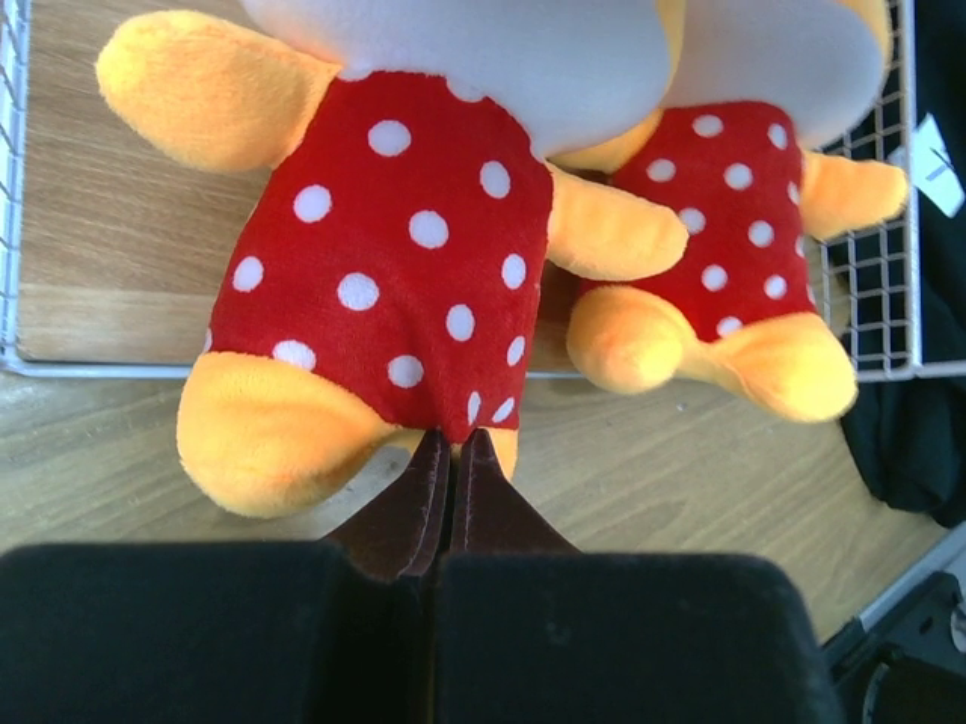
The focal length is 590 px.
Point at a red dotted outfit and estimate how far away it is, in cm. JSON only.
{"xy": [387, 260], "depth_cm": 12.0}
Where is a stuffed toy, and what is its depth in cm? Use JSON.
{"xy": [373, 317], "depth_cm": 12.0}
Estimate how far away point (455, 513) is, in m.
0.09
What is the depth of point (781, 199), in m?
0.19
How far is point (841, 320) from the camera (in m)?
0.34
